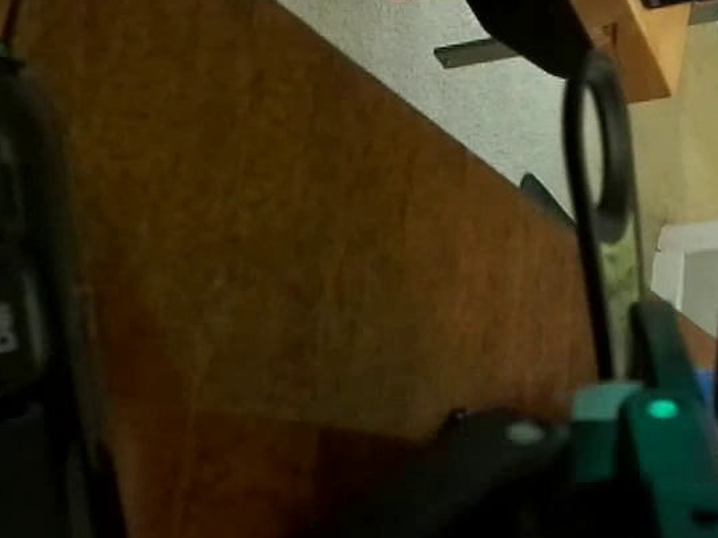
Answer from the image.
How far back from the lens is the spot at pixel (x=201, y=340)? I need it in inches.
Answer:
It's roughly 7.2 inches from the lens.
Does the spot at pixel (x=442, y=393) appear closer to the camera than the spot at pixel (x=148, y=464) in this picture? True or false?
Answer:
false
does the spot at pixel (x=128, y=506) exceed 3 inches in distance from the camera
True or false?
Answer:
true
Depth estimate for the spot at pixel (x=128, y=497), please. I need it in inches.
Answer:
6.6 inches or so.
